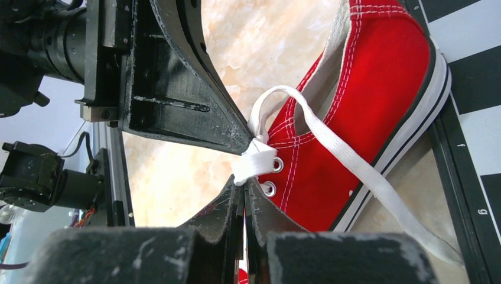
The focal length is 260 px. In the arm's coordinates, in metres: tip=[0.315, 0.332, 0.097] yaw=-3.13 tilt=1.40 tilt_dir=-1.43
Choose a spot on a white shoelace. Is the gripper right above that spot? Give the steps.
White shoelace: at (254, 165)
Going straight down, the gripper lands at: (308, 207)
Error right in the picture ≈ 0.014 m (as if seen from straight overhead; perspective puts the point's pixel left of the landing spot)
Error up in the picture ≈ 0.002 m
Picture right, in the arm's axes = (cos(yaw), sin(yaw)) = (cos(-3.13), sin(-3.13)) = (-1.000, -0.012)
Picture up, in the arm's axes = (-sin(yaw), cos(yaw)) = (0.012, -1.000)
Move = error right · picture right + error up · picture up = 0.014 · (-1.000, -0.012) + 0.002 · (0.012, -1.000) = (-0.014, -0.002) m
Target = tip + move = (0.315, 0.332) + (-0.014, -0.002) = (0.301, 0.330) m
Length of the move = √((-0.014)² + (-0.002)²) = 0.014 m
Lined up (within 0.02 m)? 0.014 < 0.02, so yes
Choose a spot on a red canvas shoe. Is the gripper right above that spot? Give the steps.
Red canvas shoe: at (350, 123)
Going straight down, the gripper lands at: (308, 207)
Error right in the picture ≈ 0.059 m
Error up in the picture ≈ 0.025 m
Picture right, in the arm's axes = (cos(yaw), sin(yaw)) = (cos(-3.13), sin(-3.13)) = (-1.000, -0.012)
Picture up, in the arm's axes = (-sin(yaw), cos(yaw)) = (0.012, -1.000)
Move = error right · picture right + error up · picture up = 0.059 · (-1.000, -0.012) + 0.025 · (0.012, -1.000) = (-0.059, -0.026) m
Target = tip + move = (0.315, 0.332) + (-0.059, -0.026) = (0.256, 0.306) m
Length of the move = √((-0.059)² + (-0.026)²) = 0.064 m
Lined up (within 0.02 m)? 0.064 ≥ 0.02, so no
